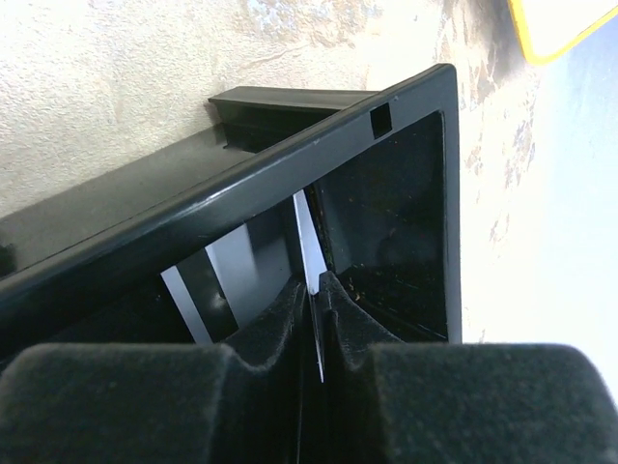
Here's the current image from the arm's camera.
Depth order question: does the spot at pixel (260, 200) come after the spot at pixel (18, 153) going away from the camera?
No.
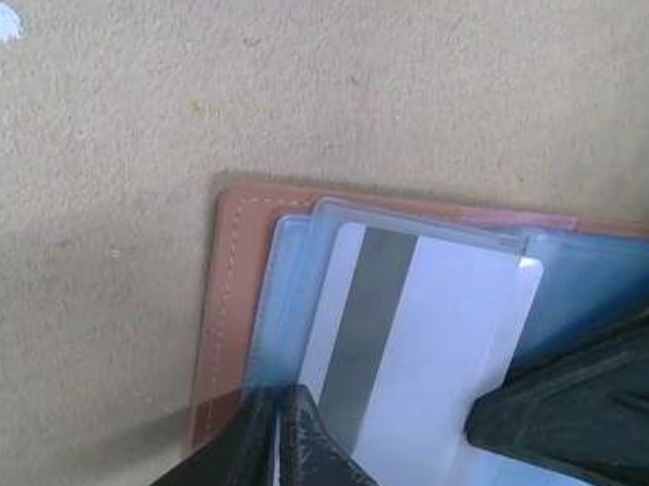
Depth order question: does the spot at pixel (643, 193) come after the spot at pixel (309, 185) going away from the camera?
Yes.
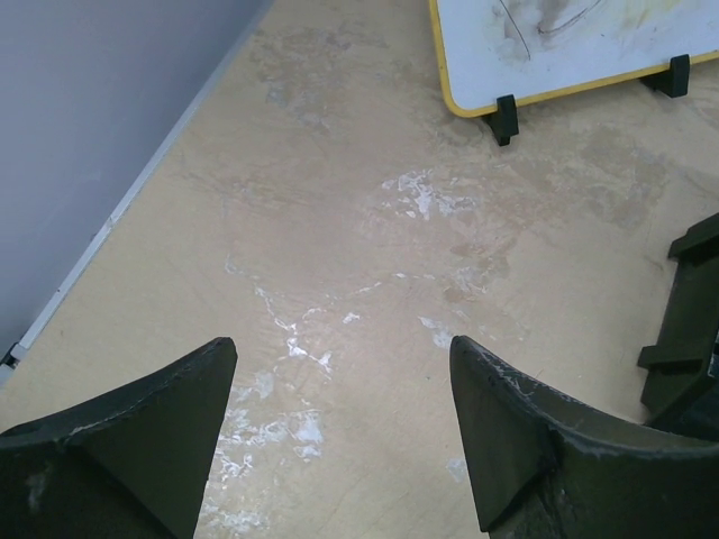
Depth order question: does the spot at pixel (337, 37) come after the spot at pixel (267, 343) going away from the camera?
Yes.
